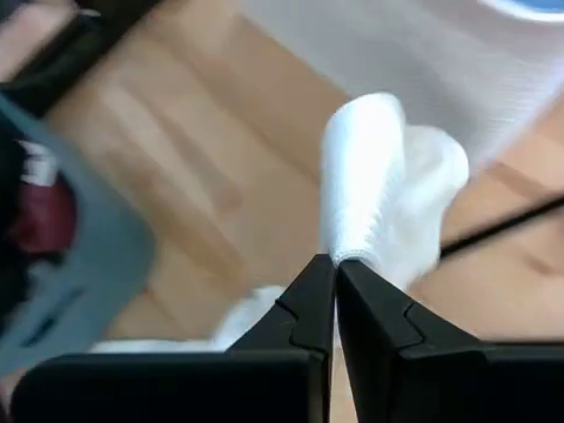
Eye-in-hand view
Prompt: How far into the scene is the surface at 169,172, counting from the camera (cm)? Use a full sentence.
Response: The distance between the camera and the surface at 169,172 comes out to 42.4 centimetres.

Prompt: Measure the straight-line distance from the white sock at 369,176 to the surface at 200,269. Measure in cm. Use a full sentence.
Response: A straight line from the white sock at 369,176 to the surface at 200,269 would be 28.0 centimetres long.

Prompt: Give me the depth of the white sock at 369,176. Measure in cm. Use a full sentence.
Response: The estimated depth of the white sock at 369,176 from the camera is 13.2 centimetres.

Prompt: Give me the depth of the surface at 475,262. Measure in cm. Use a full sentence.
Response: The estimated depth of the surface at 475,262 from the camera is 30.6 centimetres.

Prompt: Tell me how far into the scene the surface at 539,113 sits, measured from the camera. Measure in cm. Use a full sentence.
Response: The distance between the lens and the surface at 539,113 is 32.1 centimetres.

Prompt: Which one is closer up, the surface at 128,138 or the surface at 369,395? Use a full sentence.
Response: Out of the surface at 128,138 and the surface at 369,395, closest to the camera is the surface at 369,395.

